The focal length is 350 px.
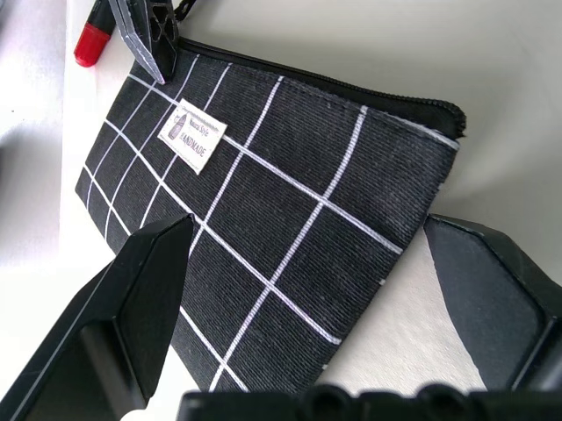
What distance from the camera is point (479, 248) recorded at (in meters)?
0.074

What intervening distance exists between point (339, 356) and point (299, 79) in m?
0.100

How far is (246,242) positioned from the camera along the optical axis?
132 mm

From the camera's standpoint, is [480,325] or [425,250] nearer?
[480,325]

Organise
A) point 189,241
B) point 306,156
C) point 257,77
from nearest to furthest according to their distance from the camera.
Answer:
point 189,241
point 306,156
point 257,77

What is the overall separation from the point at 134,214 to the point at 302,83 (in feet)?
0.363

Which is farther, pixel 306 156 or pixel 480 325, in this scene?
pixel 306 156

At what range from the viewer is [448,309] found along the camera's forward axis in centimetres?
8.8

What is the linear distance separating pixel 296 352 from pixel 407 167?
0.226 feet

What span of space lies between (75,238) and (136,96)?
0.110 meters

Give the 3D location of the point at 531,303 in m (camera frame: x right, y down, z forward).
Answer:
(0.045, 0.016, 0.061)

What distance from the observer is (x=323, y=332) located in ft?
0.363

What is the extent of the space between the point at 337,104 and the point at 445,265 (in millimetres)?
62

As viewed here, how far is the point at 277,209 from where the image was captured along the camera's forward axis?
0.127 meters

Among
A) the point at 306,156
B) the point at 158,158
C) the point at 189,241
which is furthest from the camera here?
the point at 158,158

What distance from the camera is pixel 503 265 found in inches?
2.68

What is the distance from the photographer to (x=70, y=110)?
0.957 ft

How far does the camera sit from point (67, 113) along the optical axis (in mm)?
295

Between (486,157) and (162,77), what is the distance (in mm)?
164

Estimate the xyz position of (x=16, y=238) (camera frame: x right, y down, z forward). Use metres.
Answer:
(-0.237, 0.022, 0.305)

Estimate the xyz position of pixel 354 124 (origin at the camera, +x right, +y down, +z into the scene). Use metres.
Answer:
(0.024, -0.029, 0.111)

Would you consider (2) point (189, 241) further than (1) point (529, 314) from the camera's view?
Yes

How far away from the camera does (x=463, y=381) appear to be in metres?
0.095
